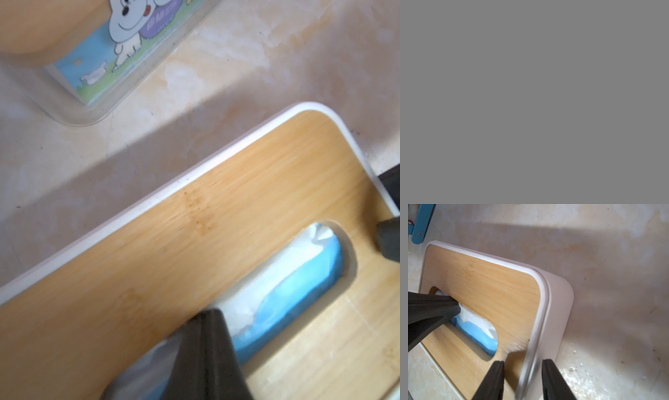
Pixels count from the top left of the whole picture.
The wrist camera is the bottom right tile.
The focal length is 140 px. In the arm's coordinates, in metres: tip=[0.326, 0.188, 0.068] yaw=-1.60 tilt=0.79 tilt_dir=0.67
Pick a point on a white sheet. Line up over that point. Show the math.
White sheet: pixel (477, 319)
Going straight down, the gripper lands at: (522, 371)
Offset right in the image ≈ -0.050 m
Offset up in the image ≈ 0.030 m
Image right, in the arm's axes = (cos(yaw), sin(yaw)) = (cos(-1.60), sin(-1.60)) = (-0.029, -1.000)
Image up, in the arm's axes = (-sin(yaw), cos(yaw)) = (1.000, -0.029)
Move = offset right * image right + offset up * image up = -0.050 * (-0.029, -1.000) + 0.030 * (1.000, -0.029) = (0.031, 0.049) m
Goal = tip + move = (0.326, 0.188) + (0.031, 0.049) = (0.357, 0.237) m
Length of the move = sqrt(0.031^2 + 0.049^2) = 0.058 m
Lined up before moving (within 0.02 m)? 0.058 >= 0.02, so no
